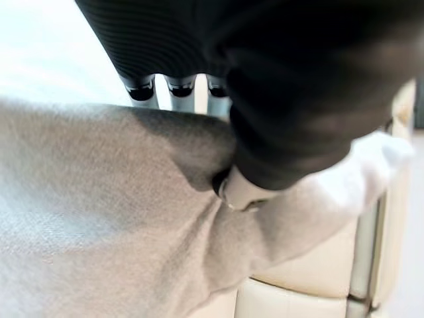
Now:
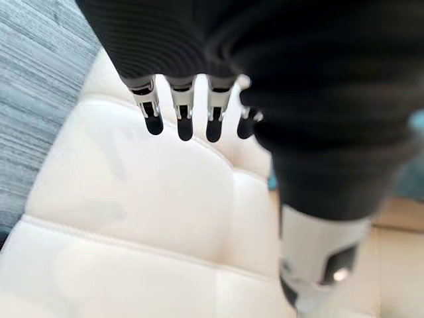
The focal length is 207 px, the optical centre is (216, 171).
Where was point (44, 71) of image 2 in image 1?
out of view
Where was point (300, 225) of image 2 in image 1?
on the gripper
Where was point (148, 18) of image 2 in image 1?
on the gripper
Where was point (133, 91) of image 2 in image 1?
on the gripper
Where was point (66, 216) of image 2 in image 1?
hidden
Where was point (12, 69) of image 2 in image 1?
out of view
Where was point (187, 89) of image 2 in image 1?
on the gripper
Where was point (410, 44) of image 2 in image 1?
on the gripper
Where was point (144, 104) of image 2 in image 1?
on the gripper
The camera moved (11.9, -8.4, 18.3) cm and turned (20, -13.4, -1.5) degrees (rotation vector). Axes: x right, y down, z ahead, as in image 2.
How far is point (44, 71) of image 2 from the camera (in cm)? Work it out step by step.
In image 1: out of view, so can't triangulate
Depth ≈ 54.3 cm
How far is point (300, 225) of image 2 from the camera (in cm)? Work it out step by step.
In image 1: it moves with the camera, so can't triangulate
Depth ≈ 7.2 cm
